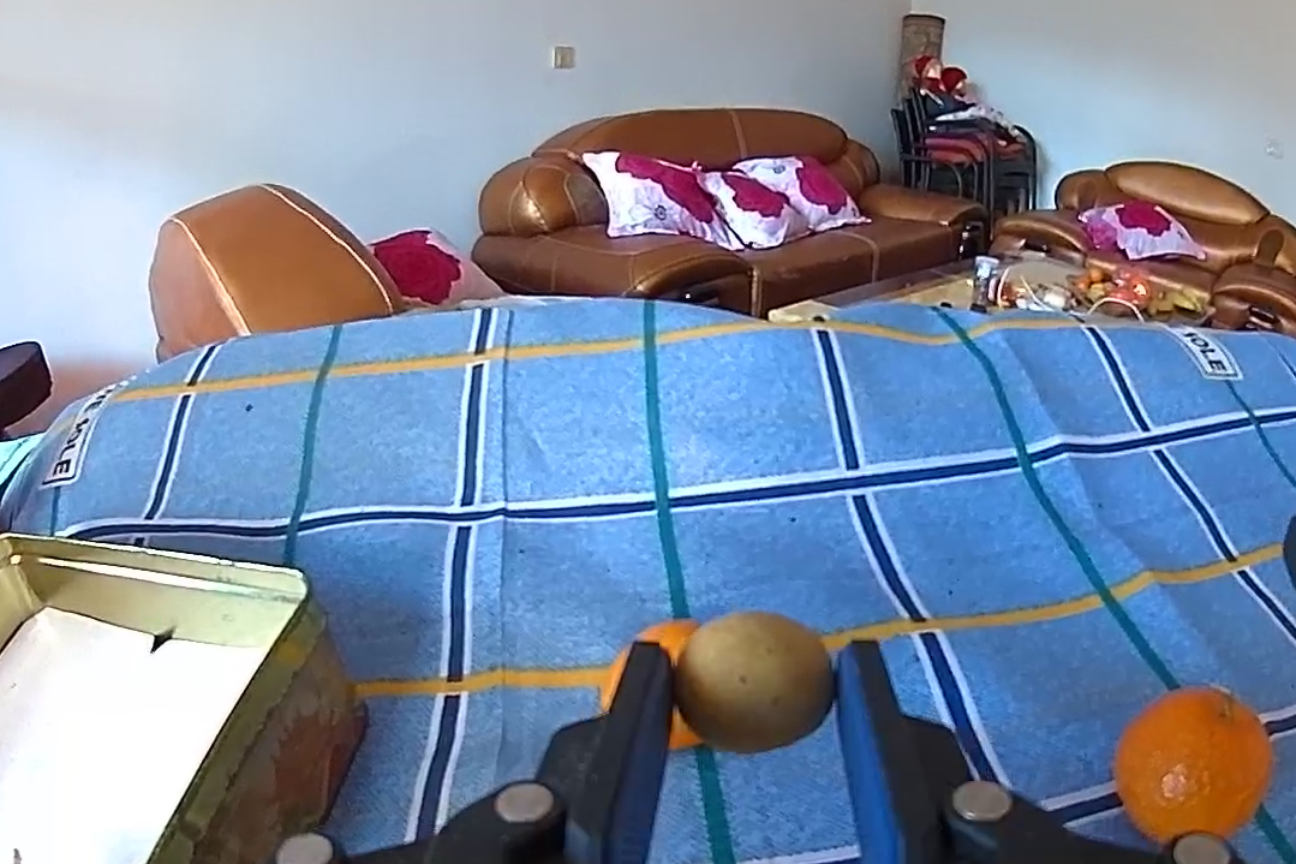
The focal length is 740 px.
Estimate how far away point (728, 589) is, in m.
0.254
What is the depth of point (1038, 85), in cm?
353.0
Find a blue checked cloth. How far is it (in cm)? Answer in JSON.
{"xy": [896, 439], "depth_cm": 30.3}
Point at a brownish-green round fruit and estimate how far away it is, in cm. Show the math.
Pixel: (754, 681)
Edge pixels: (748, 612), (758, 751)
Apparent span = √((758 - 748)² + (751 - 612)²) = 139 px
True span ≈ 2.3 cm
Depth = focal length · true span / apparent span = 740 · 2.3 / 139 = 12.2 cm
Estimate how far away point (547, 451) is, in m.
0.289
